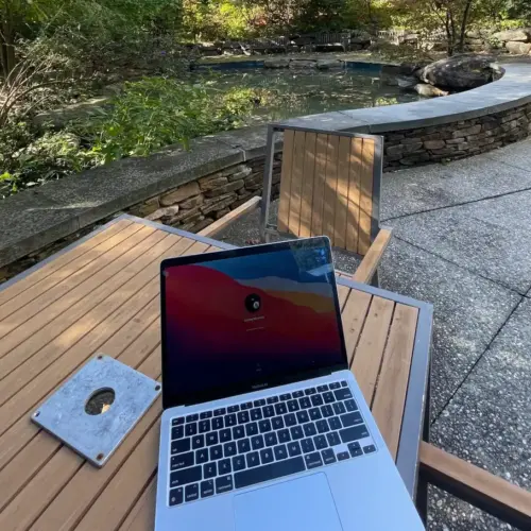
From the camera's point of view, which is nearer: the laptop lid at (247, 320) or the spacebar key at (269, 472)? -> spacebar key
Can you tell how far the laptop keyboard at (264, 441) is from the camera? Use metres. Leave out the unit. -> 0.733
Please estimate how far the spacebar key at (269, 472) lies from the laptop keyboard at (264, 441). Use metres. Leave out the unit. -> 0.044
Depth reading at pixel (19, 325)? Use metres. Leave out the unit. -> 0.962
Which one is closer to the lens, pixel (56, 295) or pixel (400, 423), in this image? -> pixel (400, 423)
Calculate the distance from the laptop lid at (247, 320) to pixel (19, 325). Use metres. Leave out the unit. -> 0.450
Pixel (29, 324) and pixel (56, 295): distance? Use metres. Leave out the unit. -> 0.098
Looking at this photo, what's the depth of pixel (29, 324)? Use metres. Leave out the unit. -> 0.964
